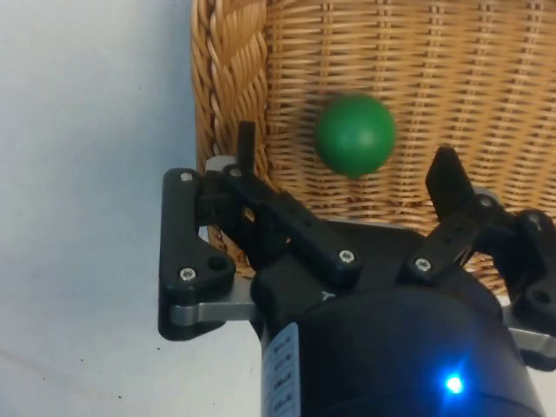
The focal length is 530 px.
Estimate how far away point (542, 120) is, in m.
0.30
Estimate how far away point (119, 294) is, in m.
0.41
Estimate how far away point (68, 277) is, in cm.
40.1
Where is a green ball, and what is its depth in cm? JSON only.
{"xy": [356, 129], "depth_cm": 27.4}
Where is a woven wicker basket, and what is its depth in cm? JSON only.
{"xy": [462, 69], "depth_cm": 28.6}
